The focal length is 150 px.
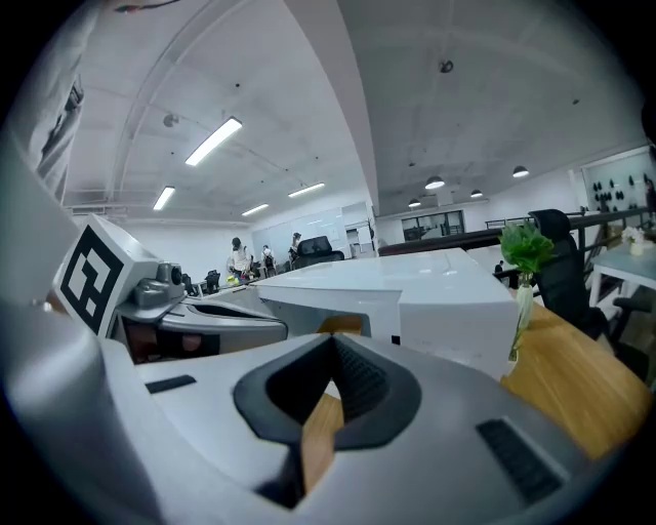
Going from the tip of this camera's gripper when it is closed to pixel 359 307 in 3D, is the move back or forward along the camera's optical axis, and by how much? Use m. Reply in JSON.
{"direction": "forward", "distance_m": 0.072}

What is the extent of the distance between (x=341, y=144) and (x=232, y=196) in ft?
12.89

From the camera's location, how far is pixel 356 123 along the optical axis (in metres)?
1.17

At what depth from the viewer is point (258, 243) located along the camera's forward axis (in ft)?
18.76

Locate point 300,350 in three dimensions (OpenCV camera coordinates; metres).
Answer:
(-0.019, 0.053, 0.080)

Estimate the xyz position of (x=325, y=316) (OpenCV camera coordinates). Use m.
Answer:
(-0.027, 0.206, 0.521)

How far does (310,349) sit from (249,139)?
12.708 ft

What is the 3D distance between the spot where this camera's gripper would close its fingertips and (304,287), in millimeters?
128

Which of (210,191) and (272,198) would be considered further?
(272,198)

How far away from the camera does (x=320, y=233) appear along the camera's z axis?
5.27 meters

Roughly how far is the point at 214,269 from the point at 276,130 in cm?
443.3

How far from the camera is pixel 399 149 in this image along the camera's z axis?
3145mm

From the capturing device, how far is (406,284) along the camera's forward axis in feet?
0.51

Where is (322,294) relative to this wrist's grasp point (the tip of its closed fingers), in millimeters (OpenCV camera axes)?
(-8, -2, 103)

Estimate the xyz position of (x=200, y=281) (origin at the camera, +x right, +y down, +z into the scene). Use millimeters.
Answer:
(-4095, 740, 3884)

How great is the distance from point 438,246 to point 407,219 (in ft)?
17.62

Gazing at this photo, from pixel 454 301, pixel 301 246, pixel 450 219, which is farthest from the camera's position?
pixel 450 219

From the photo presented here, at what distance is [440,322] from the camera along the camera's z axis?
0.325 ft

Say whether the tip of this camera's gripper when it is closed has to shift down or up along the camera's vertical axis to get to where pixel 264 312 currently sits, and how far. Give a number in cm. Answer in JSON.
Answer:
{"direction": "down", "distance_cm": 7.9}

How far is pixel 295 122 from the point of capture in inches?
94.39

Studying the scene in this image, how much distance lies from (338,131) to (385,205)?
3.15 m

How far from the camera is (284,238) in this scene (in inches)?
216.52

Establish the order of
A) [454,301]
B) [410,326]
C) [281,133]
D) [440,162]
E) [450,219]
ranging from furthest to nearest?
1. [450,219]
2. [440,162]
3. [281,133]
4. [410,326]
5. [454,301]

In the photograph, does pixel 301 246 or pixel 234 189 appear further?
pixel 234 189

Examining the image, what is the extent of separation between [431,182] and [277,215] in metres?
5.20

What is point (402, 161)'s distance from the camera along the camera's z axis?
3699 mm
